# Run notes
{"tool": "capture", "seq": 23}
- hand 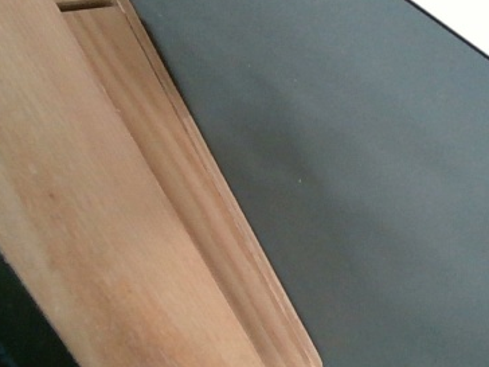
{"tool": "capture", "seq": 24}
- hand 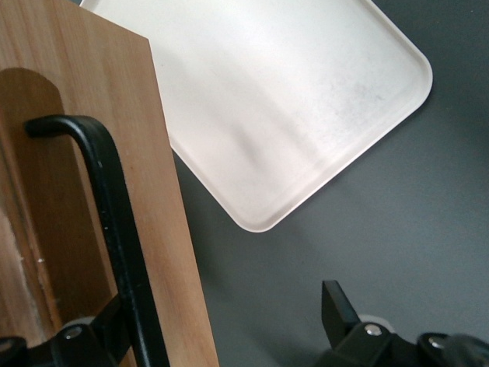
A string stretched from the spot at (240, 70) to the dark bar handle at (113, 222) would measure 28 cm.
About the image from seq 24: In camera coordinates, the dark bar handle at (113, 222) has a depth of 11 cm.
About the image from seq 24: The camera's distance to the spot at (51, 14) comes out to 15 cm.
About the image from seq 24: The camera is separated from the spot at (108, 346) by 11 cm.
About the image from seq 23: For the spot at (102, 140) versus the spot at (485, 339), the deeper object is the spot at (485, 339).
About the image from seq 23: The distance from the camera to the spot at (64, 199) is 18 cm.
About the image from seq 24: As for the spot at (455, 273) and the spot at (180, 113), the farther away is the spot at (180, 113).
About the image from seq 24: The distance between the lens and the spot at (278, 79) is 33 cm.
